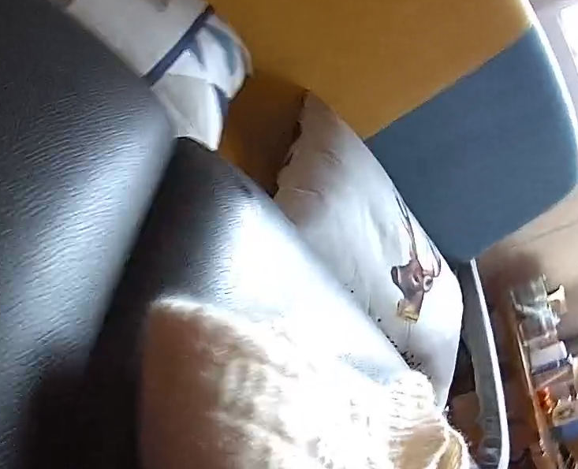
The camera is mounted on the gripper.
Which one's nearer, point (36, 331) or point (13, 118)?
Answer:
point (36, 331)
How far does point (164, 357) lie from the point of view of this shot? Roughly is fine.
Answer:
approximately 13 centimeters
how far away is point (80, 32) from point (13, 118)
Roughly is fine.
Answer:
approximately 8 centimeters
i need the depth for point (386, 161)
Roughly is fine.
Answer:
approximately 84 centimeters
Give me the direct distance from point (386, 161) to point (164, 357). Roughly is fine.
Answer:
approximately 76 centimeters
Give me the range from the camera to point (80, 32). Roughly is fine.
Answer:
approximately 22 centimeters
